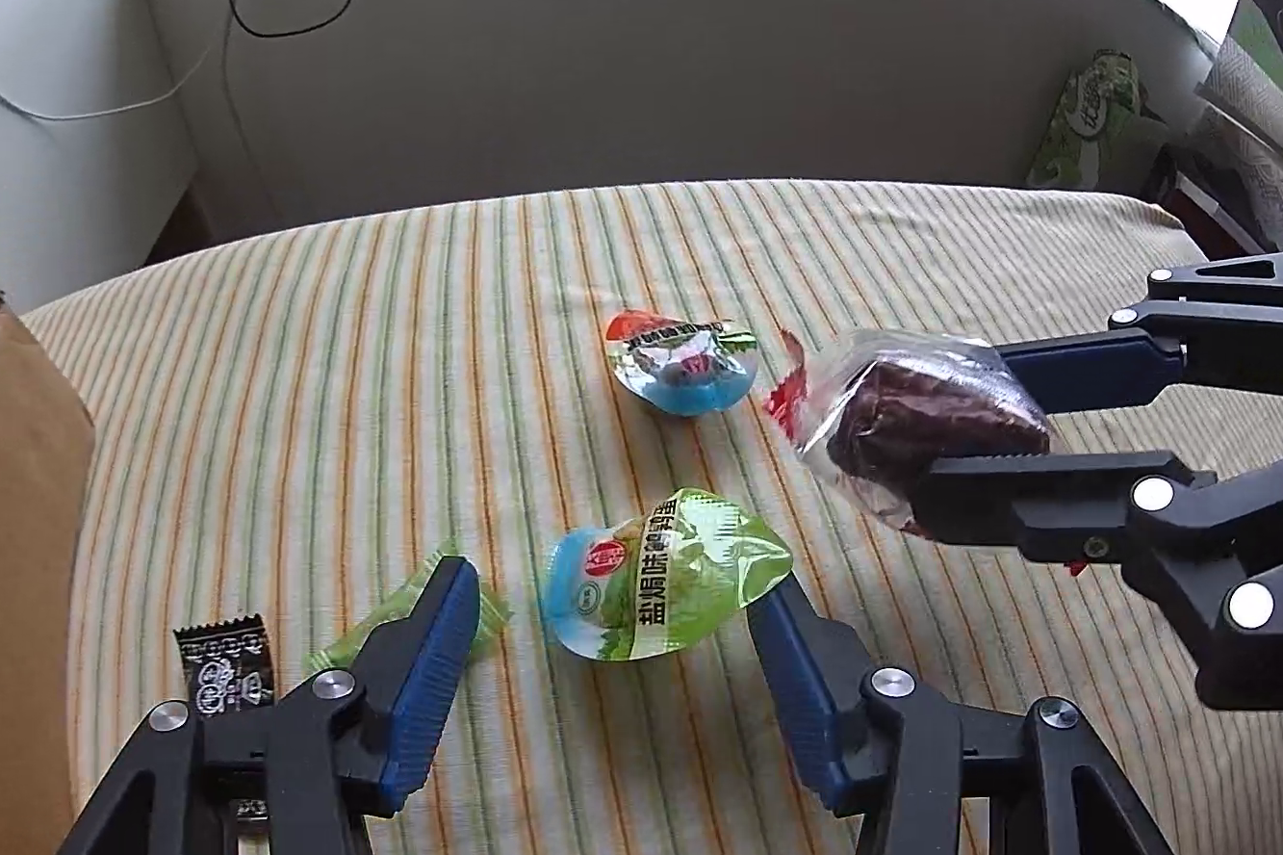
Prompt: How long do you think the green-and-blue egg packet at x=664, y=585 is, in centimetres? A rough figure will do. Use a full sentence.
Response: Based on the photo, the length of the green-and-blue egg packet at x=664, y=585 is estimated at 5 cm.

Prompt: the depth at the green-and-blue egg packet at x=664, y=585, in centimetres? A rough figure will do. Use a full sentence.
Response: The estimated depth of the green-and-blue egg packet at x=664, y=585 from the camera is 11 cm.

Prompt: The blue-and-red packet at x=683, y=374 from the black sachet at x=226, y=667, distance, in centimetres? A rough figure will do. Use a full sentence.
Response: The distance of the blue-and-red packet at x=683, y=374 from the black sachet at x=226, y=667 is about 13 cm.

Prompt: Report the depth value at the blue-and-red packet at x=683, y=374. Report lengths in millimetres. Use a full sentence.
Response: Relative to the camera, the blue-and-red packet at x=683, y=374 sits at a depth of 146 mm.

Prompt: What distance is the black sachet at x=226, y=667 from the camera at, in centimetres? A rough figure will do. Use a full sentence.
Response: The black sachet at x=226, y=667 appears at a camera distance of 11 cm.

